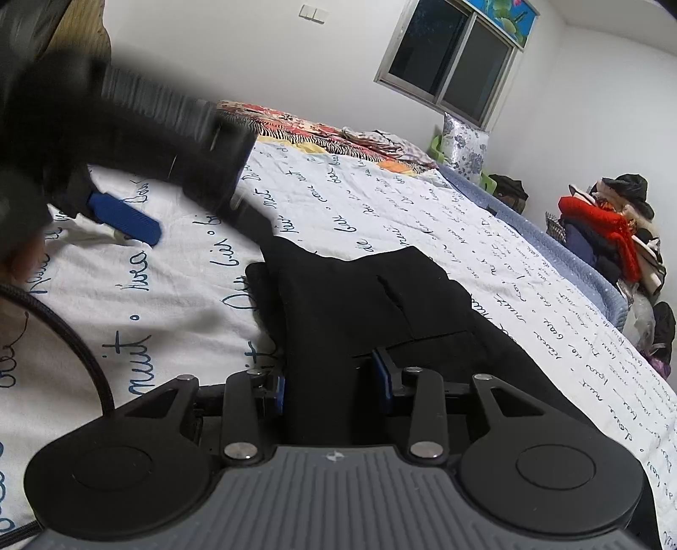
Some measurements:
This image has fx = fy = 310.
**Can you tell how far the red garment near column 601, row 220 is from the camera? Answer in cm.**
roughly 131.1 cm

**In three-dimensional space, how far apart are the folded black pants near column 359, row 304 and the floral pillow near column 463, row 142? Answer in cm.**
roughly 238.8 cm

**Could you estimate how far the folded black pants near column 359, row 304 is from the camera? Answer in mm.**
roughly 193 mm

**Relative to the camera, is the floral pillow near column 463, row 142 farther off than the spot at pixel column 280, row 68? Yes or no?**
yes

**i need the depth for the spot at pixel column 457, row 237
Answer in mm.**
roughly 471 mm

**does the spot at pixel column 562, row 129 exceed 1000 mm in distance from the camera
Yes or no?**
yes

